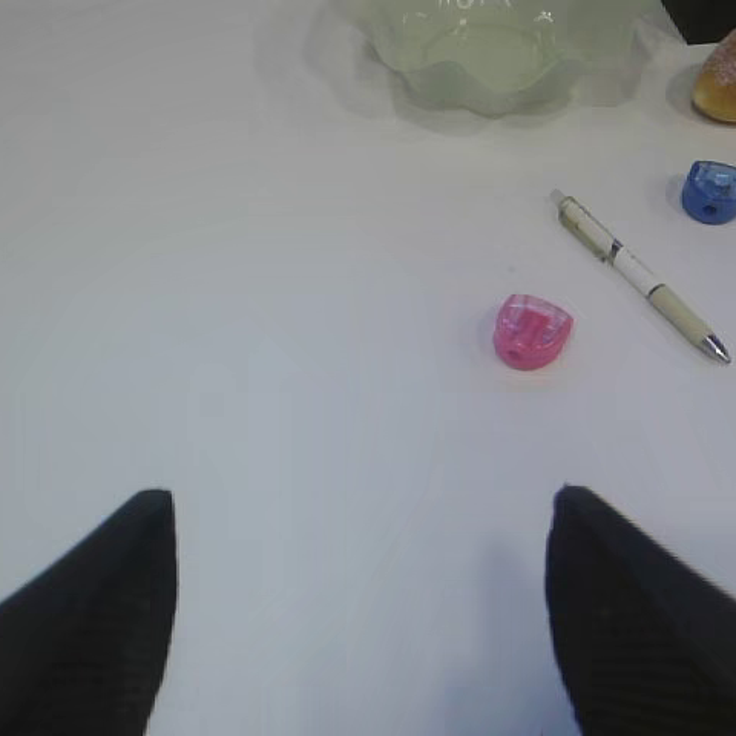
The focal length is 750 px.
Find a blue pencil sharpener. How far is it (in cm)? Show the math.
Pixel: (716, 187)
Edge pixels: (706, 223), (725, 165)
Apparent size = √((725 − 706)² + (223 − 165)²) = 61 px
Actual size ≈ 3.9 cm
Depth = focal length × actual size / apparent size = 750 × 3.9 / 61 = 48.0 cm
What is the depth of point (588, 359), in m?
0.406
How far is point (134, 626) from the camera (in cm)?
9.8
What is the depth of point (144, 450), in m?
0.386
